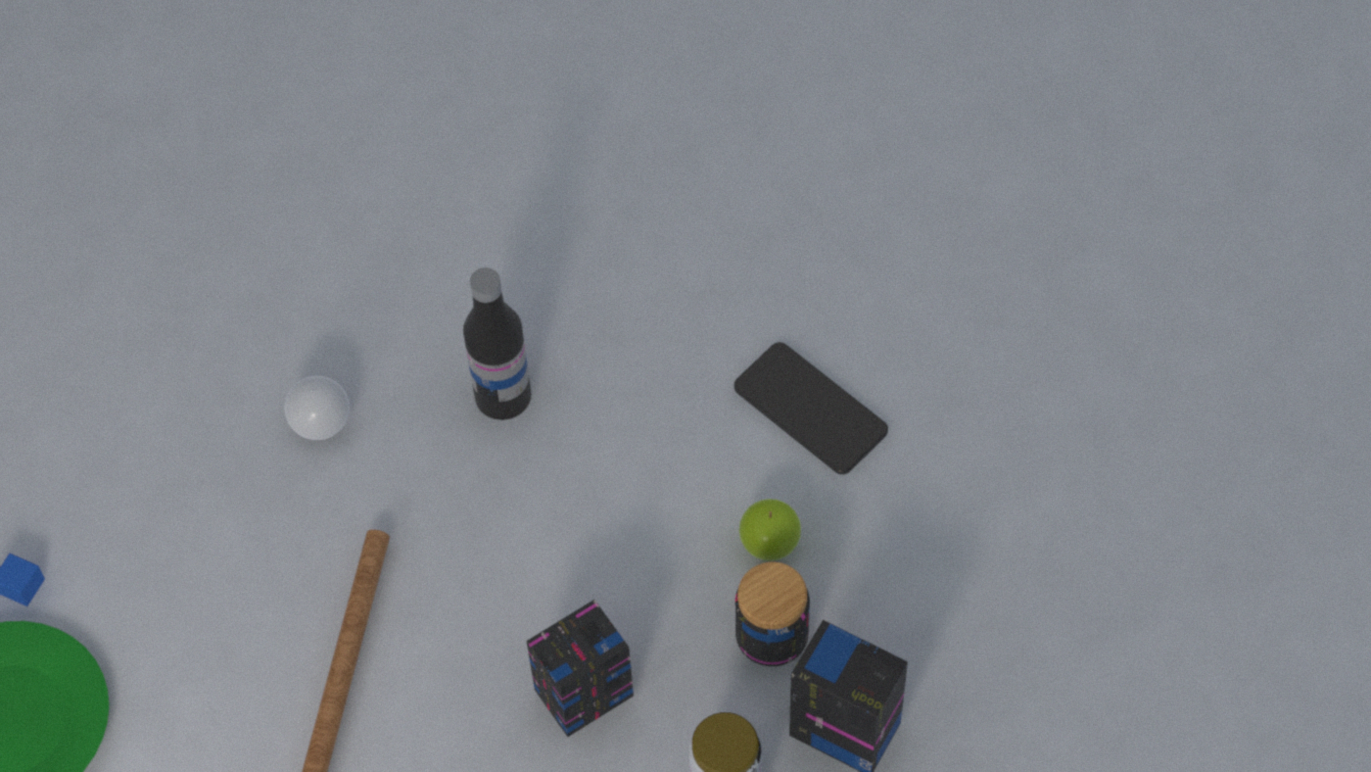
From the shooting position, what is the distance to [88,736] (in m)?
2.796

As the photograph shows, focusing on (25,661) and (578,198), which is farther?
(578,198)

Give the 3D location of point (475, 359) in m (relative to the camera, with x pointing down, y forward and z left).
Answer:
(-0.027, 2.875, 0.213)

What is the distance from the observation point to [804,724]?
2.748 meters

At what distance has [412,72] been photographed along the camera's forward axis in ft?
10.485

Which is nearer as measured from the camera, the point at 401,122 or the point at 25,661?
the point at 25,661

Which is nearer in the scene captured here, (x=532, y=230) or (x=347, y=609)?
(x=347, y=609)

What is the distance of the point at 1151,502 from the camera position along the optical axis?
291.2 centimetres

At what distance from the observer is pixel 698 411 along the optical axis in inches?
117.12

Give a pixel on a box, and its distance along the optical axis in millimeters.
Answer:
[581,667], 2703 millimeters

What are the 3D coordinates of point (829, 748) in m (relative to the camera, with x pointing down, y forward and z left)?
(0.353, 2.766, -0.141)

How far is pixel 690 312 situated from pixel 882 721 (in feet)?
1.832

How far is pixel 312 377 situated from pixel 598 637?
0.449 meters

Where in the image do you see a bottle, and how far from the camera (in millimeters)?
[496,350], 2851 millimeters

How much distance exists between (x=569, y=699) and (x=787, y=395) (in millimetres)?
440

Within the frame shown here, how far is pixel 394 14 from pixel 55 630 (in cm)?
82.9

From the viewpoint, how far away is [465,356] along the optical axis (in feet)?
9.888

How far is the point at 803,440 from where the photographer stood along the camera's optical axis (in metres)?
2.946

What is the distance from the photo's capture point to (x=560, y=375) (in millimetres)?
3000
